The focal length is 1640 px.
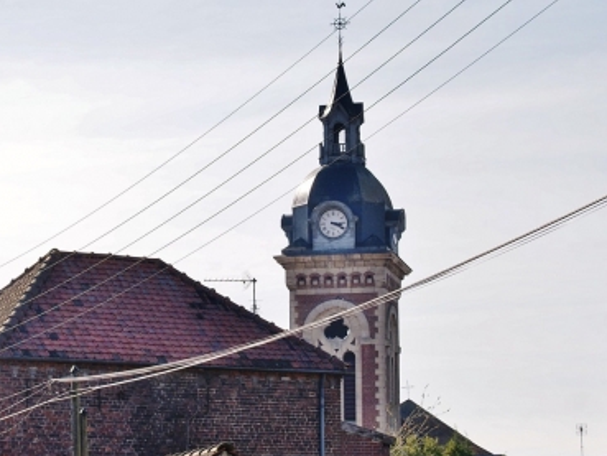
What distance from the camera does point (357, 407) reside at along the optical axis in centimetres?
6844

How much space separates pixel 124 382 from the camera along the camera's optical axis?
34.7 metres

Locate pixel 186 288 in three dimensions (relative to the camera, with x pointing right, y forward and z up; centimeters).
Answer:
(-280, 3936, -146)

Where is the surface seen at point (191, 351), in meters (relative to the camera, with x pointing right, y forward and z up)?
(-2.53, 37.14, -2.79)

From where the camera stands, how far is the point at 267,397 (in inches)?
1482

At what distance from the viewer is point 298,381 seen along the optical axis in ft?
125

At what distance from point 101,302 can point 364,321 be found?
33740mm

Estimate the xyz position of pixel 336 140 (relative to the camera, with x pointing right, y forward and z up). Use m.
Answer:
(1.44, 72.17, 3.83)

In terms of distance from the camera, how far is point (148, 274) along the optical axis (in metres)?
39.1

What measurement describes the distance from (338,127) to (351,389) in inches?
450

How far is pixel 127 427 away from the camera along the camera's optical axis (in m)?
36.0

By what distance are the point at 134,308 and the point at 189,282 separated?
2.00m

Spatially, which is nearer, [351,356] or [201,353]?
[201,353]

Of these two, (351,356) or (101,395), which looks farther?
(351,356)

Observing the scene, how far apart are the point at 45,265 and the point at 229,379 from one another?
503 cm

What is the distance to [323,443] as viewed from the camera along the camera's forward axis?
37946 mm

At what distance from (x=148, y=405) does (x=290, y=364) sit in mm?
3562

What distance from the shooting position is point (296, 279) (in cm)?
7080

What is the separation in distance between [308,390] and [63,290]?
6.11 m

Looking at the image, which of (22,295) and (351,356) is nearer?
(22,295)

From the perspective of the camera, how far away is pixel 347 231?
70.7 metres
